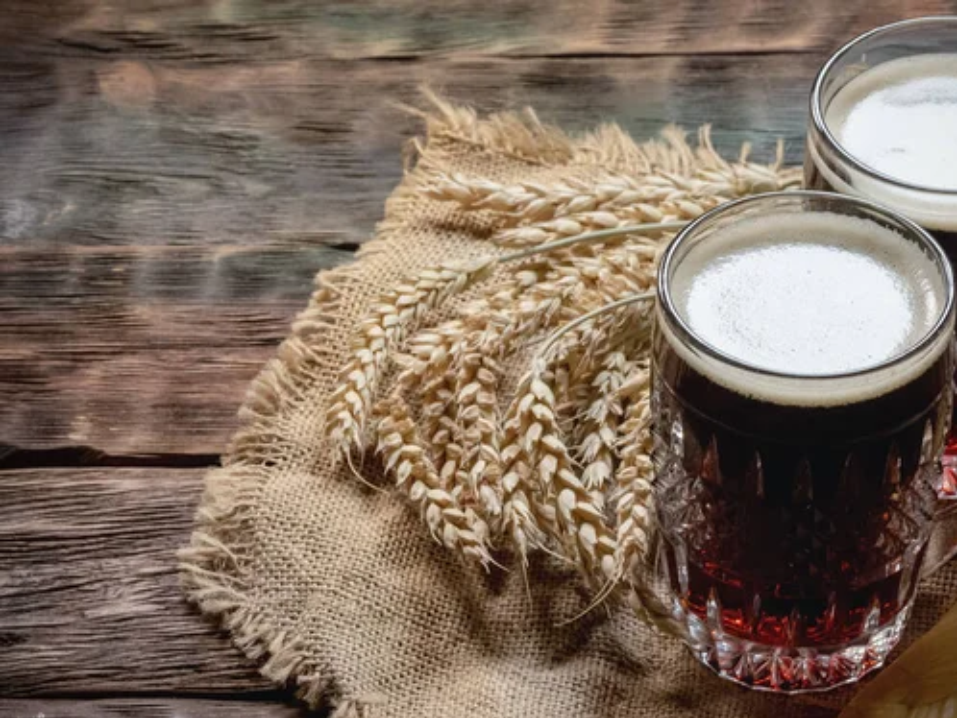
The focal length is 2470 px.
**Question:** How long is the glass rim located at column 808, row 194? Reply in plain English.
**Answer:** Approximately 8.7 centimeters.

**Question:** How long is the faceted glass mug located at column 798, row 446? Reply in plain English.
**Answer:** Approximately 15.1 centimeters.

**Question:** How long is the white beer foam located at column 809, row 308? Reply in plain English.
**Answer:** Approximately 8.1 centimeters.

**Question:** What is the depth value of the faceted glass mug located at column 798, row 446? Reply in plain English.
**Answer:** It's roughly 71.9 centimeters from the lens.

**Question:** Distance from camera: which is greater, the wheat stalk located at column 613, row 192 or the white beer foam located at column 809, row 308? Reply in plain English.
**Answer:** Farther: the wheat stalk

